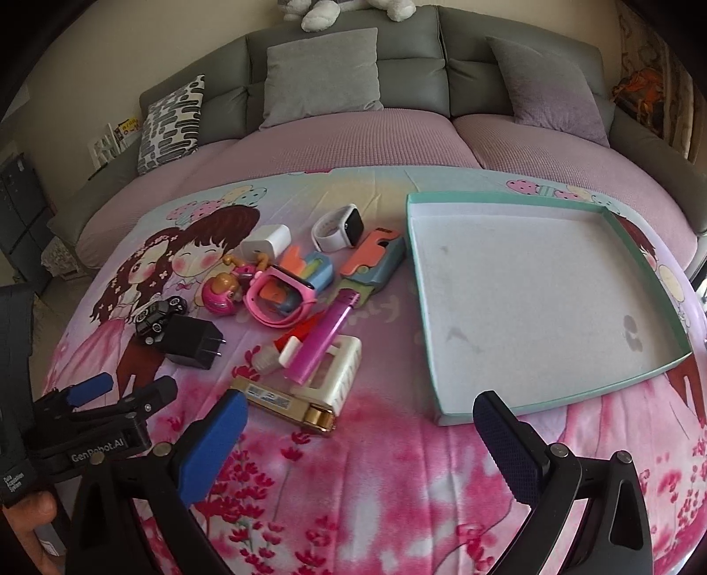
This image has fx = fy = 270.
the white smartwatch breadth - 0.057 m
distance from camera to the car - 0.232 m
